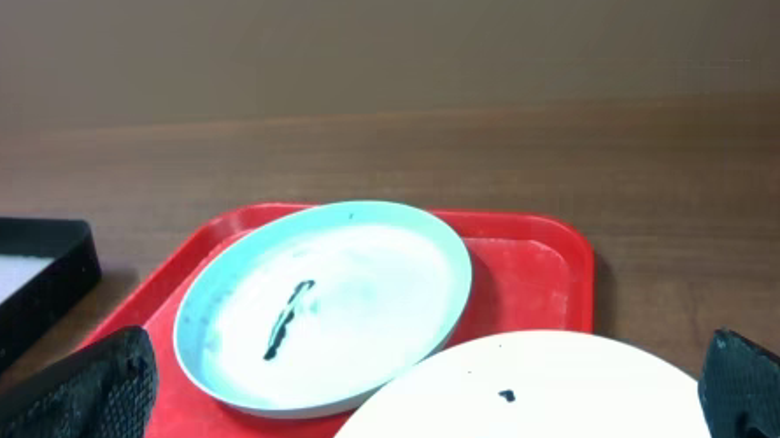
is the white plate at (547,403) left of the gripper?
nope
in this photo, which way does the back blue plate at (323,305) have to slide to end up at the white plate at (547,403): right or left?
right
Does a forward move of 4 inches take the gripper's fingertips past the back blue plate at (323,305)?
nope
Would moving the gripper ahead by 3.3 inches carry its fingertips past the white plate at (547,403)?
nope
